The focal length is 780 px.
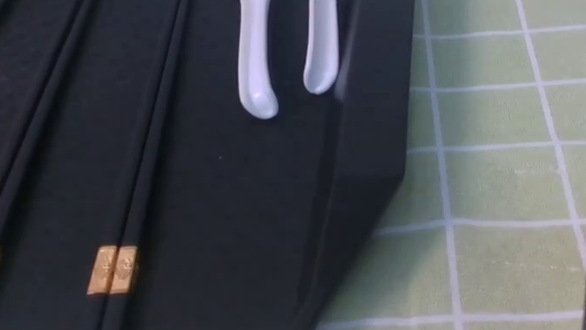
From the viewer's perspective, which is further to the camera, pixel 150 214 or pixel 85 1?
pixel 85 1

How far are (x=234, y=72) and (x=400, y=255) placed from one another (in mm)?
135

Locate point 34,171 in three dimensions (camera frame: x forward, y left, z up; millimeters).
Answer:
(351, 110, -2)

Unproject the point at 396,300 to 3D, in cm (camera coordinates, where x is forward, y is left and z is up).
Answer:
(28.7, -3.8, -4.9)

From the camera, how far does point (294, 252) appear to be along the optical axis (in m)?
0.30

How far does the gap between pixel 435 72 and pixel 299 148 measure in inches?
3.29

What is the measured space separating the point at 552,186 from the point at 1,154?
23.9 cm

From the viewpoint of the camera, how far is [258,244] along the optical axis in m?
0.30

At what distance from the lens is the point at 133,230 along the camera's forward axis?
1.038 ft

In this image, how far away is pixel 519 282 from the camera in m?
0.28

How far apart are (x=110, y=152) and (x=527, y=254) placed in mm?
183

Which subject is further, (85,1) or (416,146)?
(85,1)

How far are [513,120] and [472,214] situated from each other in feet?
0.19

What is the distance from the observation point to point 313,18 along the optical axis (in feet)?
1.21

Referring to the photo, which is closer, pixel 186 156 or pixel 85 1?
pixel 186 156

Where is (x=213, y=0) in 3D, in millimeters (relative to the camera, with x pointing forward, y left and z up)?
(425, 43, 89)

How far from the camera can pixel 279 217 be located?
1.027 ft

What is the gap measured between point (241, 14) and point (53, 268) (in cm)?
17.0

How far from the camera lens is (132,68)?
1.286 ft

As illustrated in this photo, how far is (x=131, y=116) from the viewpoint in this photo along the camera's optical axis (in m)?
0.37

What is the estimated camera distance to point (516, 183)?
0.32m
